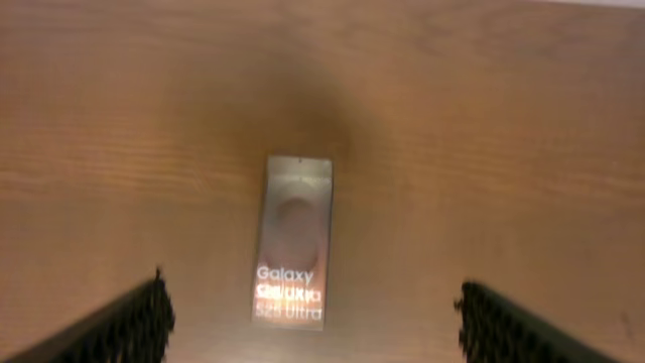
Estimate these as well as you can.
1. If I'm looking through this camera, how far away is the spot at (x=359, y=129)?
40.9 cm
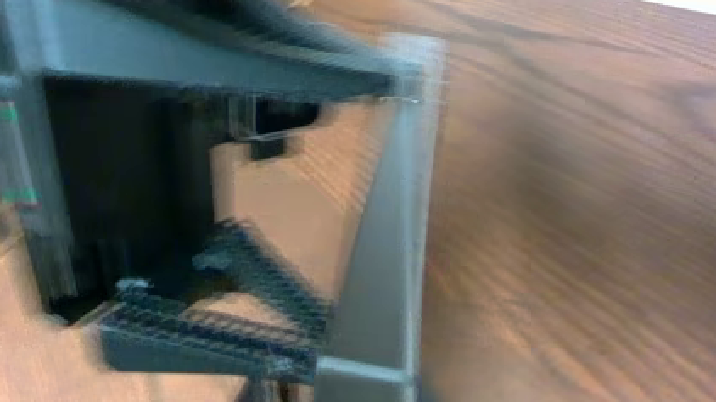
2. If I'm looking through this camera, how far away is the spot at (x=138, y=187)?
16.4 cm
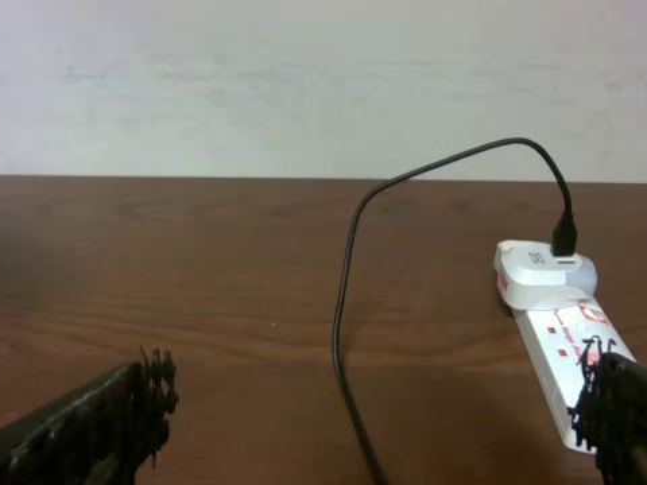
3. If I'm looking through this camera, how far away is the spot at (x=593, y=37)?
48.9 cm
